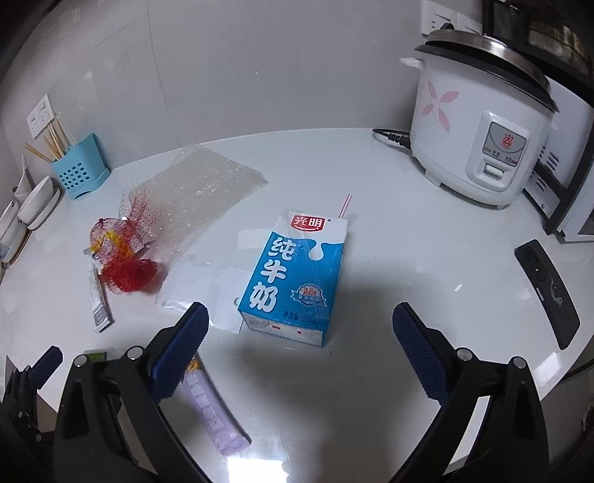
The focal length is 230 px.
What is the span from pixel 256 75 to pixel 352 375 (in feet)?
1.527

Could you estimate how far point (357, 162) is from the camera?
0.342 m

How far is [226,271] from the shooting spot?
20.9 cm

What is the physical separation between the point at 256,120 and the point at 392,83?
0.287 m

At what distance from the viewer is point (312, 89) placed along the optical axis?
0.366 m

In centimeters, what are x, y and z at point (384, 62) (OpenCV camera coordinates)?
(15.5, -34.5, 31.7)

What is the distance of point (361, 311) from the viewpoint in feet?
0.614

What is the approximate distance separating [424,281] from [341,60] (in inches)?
15.57

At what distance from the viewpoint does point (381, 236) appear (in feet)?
0.789

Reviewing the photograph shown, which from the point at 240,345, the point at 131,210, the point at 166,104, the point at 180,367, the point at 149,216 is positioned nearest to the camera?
the point at 180,367

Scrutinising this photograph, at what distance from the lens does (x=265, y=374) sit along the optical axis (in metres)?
0.155

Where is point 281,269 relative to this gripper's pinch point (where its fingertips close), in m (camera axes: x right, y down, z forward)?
(-0.017, -0.016, 0.040)

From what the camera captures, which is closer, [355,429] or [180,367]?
[180,367]

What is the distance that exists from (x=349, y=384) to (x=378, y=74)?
0.486 meters

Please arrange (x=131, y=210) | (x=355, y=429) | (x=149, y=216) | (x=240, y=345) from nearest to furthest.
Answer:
(x=355, y=429)
(x=240, y=345)
(x=131, y=210)
(x=149, y=216)

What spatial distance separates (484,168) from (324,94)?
0.315m

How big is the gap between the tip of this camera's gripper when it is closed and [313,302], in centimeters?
2.4

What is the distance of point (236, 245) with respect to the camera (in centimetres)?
24.0

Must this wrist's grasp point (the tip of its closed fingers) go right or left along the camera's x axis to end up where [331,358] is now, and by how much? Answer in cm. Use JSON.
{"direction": "right", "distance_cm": 2.1}

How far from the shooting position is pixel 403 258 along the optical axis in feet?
0.720

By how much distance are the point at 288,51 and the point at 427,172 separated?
32.0 cm

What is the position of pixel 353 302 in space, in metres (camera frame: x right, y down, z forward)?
(0.045, 0.053, 0.193)

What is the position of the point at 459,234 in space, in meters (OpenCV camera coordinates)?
(0.195, -0.010, 0.238)

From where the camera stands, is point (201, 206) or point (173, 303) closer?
point (173, 303)

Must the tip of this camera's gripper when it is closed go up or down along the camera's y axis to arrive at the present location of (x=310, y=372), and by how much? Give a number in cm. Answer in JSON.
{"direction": "down", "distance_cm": 6.3}

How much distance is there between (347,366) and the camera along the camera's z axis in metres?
0.157

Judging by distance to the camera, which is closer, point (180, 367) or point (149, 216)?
point (180, 367)
